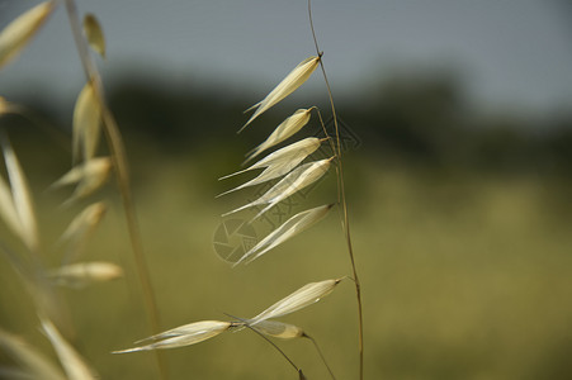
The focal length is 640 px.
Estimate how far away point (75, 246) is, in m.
0.141
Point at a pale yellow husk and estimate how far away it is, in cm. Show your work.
Pixel: (183, 336)
Endpoints: (113, 352), (231, 323)
Size in pixels = √((231 − 113)² + (352 − 323)²) = 122 px
Actual size ≈ 2.3 cm
Distance from the camera = focal length × actual size / size in pixels = 640 × 2.3 / 122 = 12.1 cm
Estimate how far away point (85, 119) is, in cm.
13.2
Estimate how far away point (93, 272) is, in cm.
13.7
